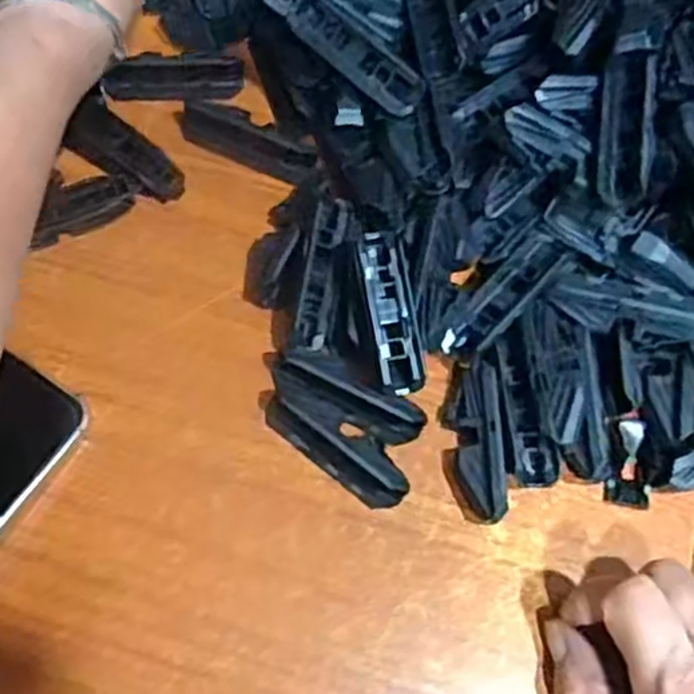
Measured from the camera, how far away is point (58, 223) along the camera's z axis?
1.325 ft

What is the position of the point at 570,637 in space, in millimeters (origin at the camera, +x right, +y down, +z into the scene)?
(91, 120, 343)

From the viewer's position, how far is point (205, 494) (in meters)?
0.363

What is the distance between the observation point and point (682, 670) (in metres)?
0.301

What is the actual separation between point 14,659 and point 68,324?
155 millimetres

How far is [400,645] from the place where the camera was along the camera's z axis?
348 millimetres

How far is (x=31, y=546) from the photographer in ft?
1.120

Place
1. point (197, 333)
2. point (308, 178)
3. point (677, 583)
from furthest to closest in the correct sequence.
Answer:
point (308, 178) > point (197, 333) > point (677, 583)

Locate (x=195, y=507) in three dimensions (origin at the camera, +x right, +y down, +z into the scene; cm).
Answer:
(-6.8, 7.2, 36.0)

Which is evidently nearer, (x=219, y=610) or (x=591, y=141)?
(x=219, y=610)

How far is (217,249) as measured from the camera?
0.413 meters

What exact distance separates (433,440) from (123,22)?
238 mm

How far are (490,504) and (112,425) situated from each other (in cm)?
17.3

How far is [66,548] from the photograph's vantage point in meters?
0.344

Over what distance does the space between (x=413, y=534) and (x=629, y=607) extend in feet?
0.305

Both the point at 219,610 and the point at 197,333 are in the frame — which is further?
the point at 197,333

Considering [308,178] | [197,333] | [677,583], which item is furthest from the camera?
[308,178]

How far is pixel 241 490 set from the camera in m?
0.365

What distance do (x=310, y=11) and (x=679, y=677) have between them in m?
0.329

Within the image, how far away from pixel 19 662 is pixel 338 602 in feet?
0.448

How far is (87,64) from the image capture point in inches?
13.86

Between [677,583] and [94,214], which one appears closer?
[677,583]

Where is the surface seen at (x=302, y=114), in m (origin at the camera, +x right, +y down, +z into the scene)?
(-0.024, -0.119, 0.433)
